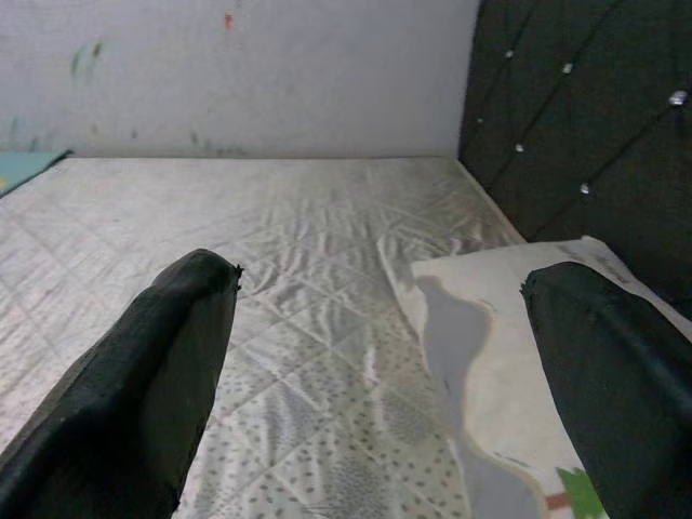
> Work out how far the spot at [168, 348] is from the camera's viewpoint. Give it in m. A rough figure will do. Reply in plain English.
The depth is 0.07 meters.
> Work out how far the spot at [661, 132] is from the camera's viewpoint. Give it in m. A rough figure will do. Reply in plain English.
The depth is 0.60 meters.
> Work out how far the spot at [594, 319] is from the camera's viewpoint. Give it in m. A rough figure will do. Reply in plain English.
The depth is 0.08 meters.
> Work out how far the spot at [191, 500] is from the camera's viewpoint. Give it in m. A rough figure will do. Reply in plain English.
The depth is 0.48 meters.
> Work out how far the spot at [614, 313] is from the camera's viewpoint. Give it in m. A rough figure will do. Reply in plain English.
The depth is 0.08 meters.
> Work out how far the spot at [577, 48] is from the camera's viewpoint. Give it in m. A rough figure will do. Reply in plain English.
The depth is 0.77 meters.
> In this picture, how far from the camera is the spot at [440, 389]? Give it in m. A rough figure will do. Reply in plain English.
0.53 meters from the camera.
